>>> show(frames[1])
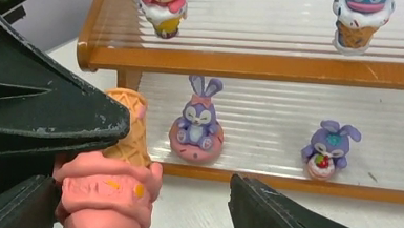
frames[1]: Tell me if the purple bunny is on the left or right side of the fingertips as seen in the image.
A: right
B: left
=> A
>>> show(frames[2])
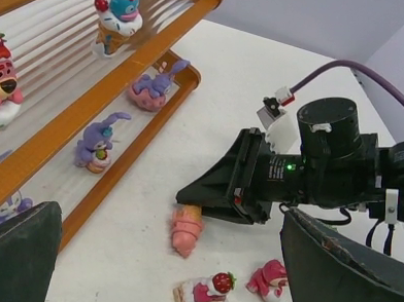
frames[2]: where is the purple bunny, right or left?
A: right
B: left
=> B
